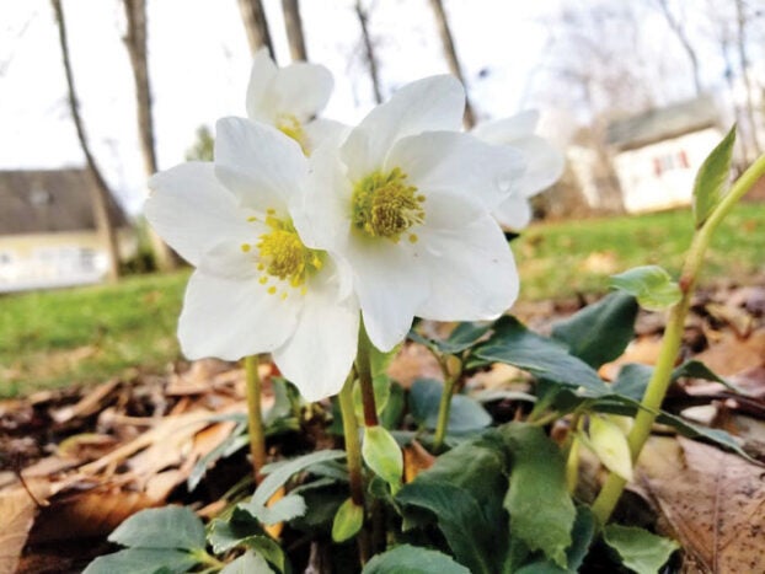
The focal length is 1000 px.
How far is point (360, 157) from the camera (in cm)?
26.4
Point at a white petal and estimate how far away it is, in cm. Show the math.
Pixel: (458, 166)
Endpoints: (390, 154), (520, 177)
Apparent span = sqrt((520 - 390)^2 + (177 - 154)^2) = 132 px
Physical span: about 3.5 cm
Distance from the camera = focal length * physical span / apparent span = 1000 * 3.5 / 132 = 26.5 cm
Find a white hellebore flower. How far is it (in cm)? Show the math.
Pixel: (256, 261)
Endpoints: (217, 125), (317, 398)
Apparent span = sqrt((317 - 217)^2 + (398 - 125)^2) = 291 px
Physical span: about 7.8 cm
Distance from the camera = focal length * physical span / apparent span = 1000 * 7.8 / 291 = 26.8 cm
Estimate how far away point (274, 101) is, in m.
0.319
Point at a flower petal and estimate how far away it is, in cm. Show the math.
Pixel: (321, 342)
Endpoints: (306, 400), (328, 269)
Apparent span = sqrt((328 - 306)^2 + (400 - 269)^2) = 133 px
Physical span: about 3.5 cm
Distance from the camera = focal length * physical span / apparent span = 1000 * 3.5 / 133 = 26.3 cm
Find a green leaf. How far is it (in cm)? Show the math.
Pixel: (539, 492)
Endpoints: (524, 424), (561, 567)
Apparent span = sqrt((561 - 524)^2 + (567 - 424)^2) = 148 px
Physical span: about 4.1 cm
Distance from the camera = focal length * physical span / apparent span = 1000 * 4.1 / 148 = 27.7 cm
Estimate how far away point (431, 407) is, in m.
0.346
